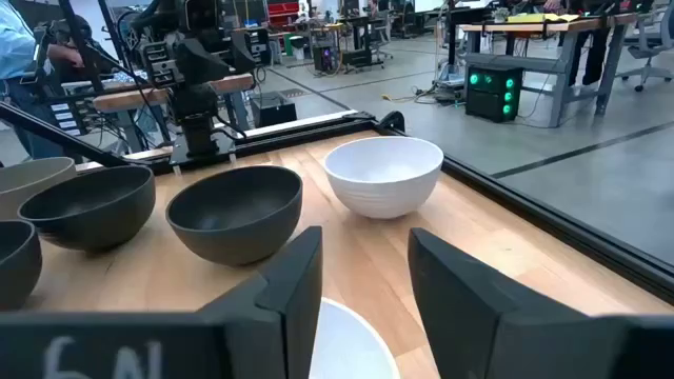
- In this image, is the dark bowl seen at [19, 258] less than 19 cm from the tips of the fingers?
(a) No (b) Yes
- (a)
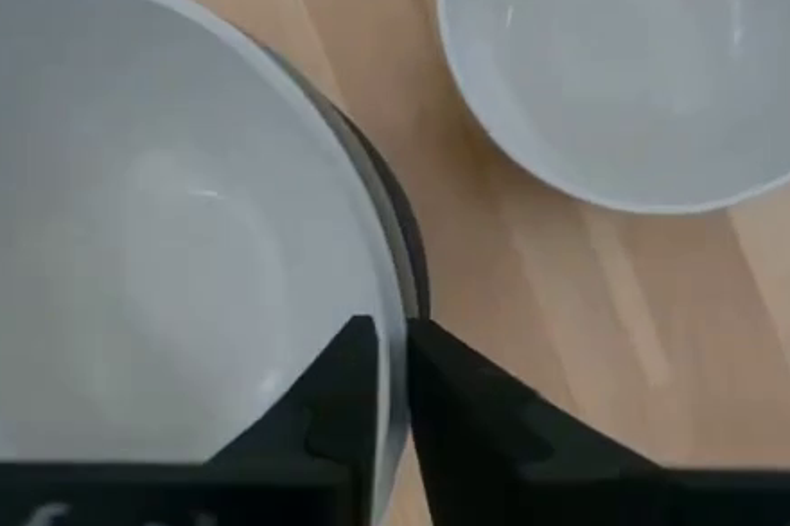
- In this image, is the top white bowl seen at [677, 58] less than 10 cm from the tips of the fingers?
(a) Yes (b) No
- (b)
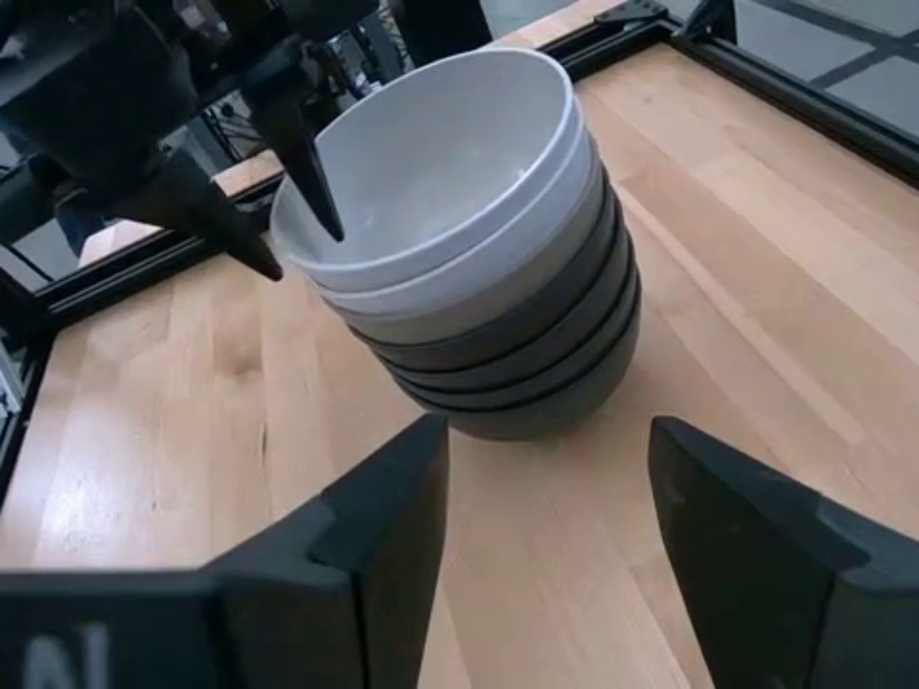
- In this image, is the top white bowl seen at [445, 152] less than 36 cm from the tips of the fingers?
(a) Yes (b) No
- (a)
